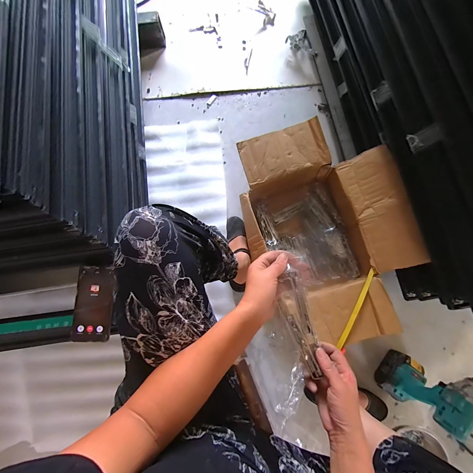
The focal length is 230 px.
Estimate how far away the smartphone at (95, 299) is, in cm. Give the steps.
Edges: (95, 266), (90, 342)
True size across the view ≈ 16.0 cm
Size in pixels = √((95 - 90)² + (342 - 266)²) = 76 px
Distance = focal length × true size / size in pixels = 230 × 16.0 / 76 = 48.4 cm
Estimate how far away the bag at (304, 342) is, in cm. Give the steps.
Edges: (288, 263), (287, 419)
True size across the view ≈ 26.8 cm
Size in pixels = √((288 - 287)² + (419 - 263)²) = 156 px
Distance = focal length × true size / size in pixels = 230 × 26.8 / 156 = 39.5 cm
